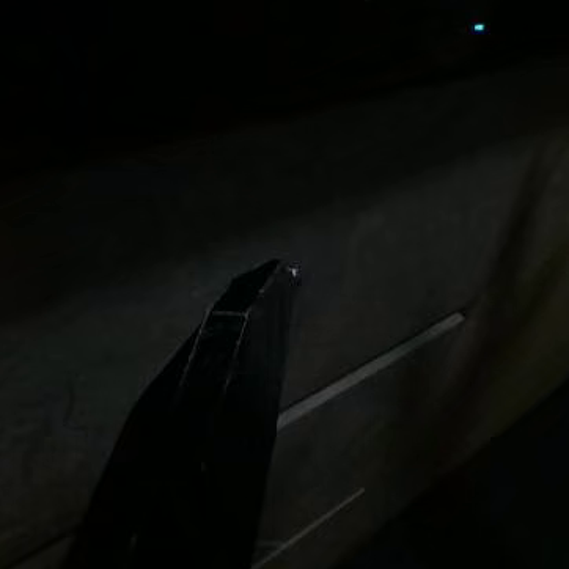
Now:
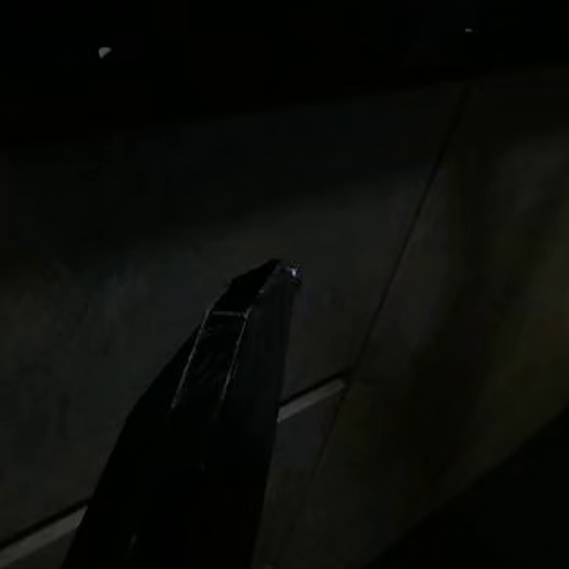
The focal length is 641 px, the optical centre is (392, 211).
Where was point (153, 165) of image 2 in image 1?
[434, 116]
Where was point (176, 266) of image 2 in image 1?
[415, 201]
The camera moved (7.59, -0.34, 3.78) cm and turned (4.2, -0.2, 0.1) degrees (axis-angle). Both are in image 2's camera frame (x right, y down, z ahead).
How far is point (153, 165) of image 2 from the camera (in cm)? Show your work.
Same point in image 1: (434, 116)
Lens distortion: small
Corrected for the turn = (434, 116) rotated by (-4.2, 0.2, -0.1) degrees = (436, 163)
Disparity in x = 436 - 153 = 283 px
Pixels from centre = 436 - 392 = 44 px
Depth = (focal length * move right - pixels from centre * move ahead) / disparity = (641 * 7.59 - 44 * 3.78) / 283 = (4865.19 - 166.32) / 283 = 4698.87 / 283 = 16.6 cm
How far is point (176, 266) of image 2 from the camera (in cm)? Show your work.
Same point in image 1: (415, 201)
Lens distortion: small
Corrected for the turn = (415, 201) rotated by (-4.2, 0.2, -0.1) degrees = (417, 248)
Disparity in x = 417 - 176 = 241 px
Pixels from centre = 417 - 392 = 25 px
Depth = (focal length * move right - pixels from centre * move ahead) / disparity = (641 * 7.59 - 25 * 3.78) / 241 = (4865.19 - 94.5) / 241 = 4770.69 / 241 = 19.8 cm
